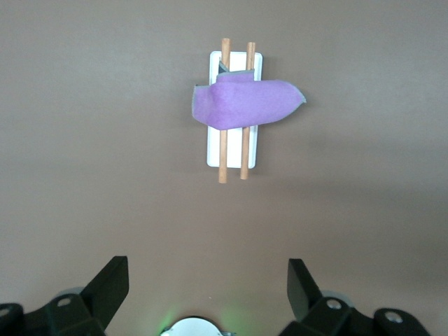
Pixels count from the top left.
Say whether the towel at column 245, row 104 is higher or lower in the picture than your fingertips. higher
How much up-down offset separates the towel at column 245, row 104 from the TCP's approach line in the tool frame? up: 147 mm
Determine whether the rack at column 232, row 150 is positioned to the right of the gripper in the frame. yes
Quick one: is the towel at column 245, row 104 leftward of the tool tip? no
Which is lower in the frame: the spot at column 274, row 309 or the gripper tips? the spot at column 274, row 309
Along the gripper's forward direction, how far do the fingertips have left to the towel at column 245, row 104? 300 mm
